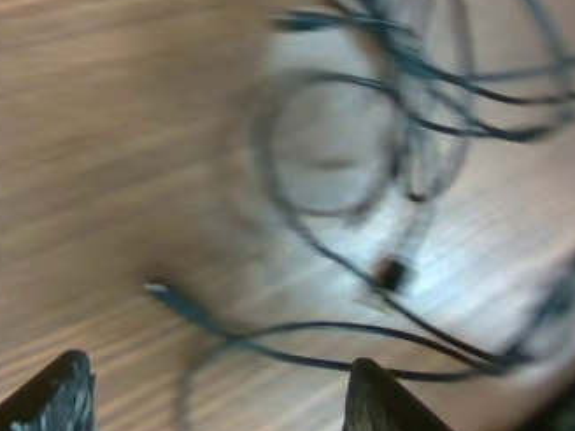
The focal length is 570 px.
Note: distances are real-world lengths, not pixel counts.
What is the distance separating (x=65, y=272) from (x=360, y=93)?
171mm

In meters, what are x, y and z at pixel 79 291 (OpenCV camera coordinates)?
(-0.085, 0.031, 0.228)

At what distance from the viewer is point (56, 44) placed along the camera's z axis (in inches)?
8.06

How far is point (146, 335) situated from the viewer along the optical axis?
249mm

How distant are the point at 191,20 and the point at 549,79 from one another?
0.877ft

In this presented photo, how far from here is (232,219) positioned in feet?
0.87

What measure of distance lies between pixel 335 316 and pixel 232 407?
0.07 m

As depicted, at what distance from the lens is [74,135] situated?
0.704 feet

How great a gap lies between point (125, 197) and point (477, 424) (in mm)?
307

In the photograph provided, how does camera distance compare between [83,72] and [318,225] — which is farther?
[318,225]

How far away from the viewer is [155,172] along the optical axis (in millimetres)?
238

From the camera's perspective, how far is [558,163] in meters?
0.42

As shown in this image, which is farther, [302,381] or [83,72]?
[302,381]

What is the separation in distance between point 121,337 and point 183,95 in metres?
0.11

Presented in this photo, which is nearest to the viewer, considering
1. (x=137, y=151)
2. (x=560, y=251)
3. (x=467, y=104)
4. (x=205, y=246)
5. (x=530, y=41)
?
(x=137, y=151)

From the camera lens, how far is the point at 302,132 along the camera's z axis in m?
0.28

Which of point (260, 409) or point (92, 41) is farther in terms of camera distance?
point (260, 409)

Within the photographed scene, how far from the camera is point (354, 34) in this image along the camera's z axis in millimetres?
290

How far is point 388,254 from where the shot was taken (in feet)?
1.09

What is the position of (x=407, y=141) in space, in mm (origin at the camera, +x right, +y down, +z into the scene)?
(66, -42, 324)

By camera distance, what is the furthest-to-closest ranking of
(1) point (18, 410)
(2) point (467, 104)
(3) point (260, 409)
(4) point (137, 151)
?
(2) point (467, 104)
(3) point (260, 409)
(4) point (137, 151)
(1) point (18, 410)

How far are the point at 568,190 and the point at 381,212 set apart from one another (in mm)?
186

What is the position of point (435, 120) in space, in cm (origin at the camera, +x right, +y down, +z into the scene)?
(8.4, -5.5, 33.5)
